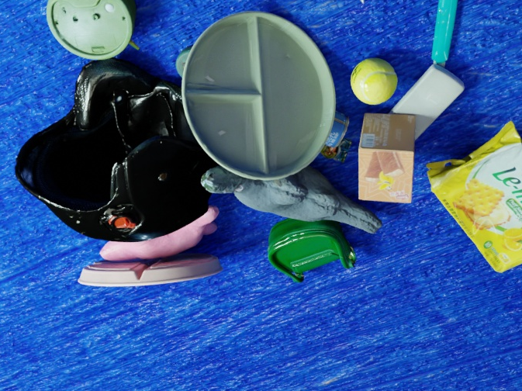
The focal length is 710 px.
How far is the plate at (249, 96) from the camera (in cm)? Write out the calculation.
Edge pixels: (257, 11), (257, 179)
True size ≈ 22.8 cm
Size in pixels = 179 − 11 = 168 px
Distance from the camera = focal length × true size / size in pixels = 710 × 22.8 / 168 = 96.4 cm
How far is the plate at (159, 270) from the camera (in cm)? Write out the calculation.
Edge pixels: (79, 277), (221, 266)
True size ≈ 23.1 cm
Size in pixels = √((221 − 79)² + (277 − 266)²) = 142 px
Distance from the camera = focal length × true size / size in pixels = 710 × 23.1 / 142 = 115.5 cm
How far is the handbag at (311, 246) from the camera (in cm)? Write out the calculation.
Edge pixels: (268, 253), (355, 253)
True size ≈ 14.6 cm
Size in pixels = 355 − 268 = 87 px
Distance from the camera = focal length × true size / size in pixels = 710 × 14.6 / 87 = 119.1 cm
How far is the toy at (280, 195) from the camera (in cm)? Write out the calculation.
Edge pixels: (200, 182), (374, 214)
True size ≈ 26.5 cm
Size in pixels = √((374 − 200)² + (214 − 182)²) = 177 px
Distance from the camera = focal length × true size / size in pixels = 710 × 26.5 / 177 = 106.3 cm
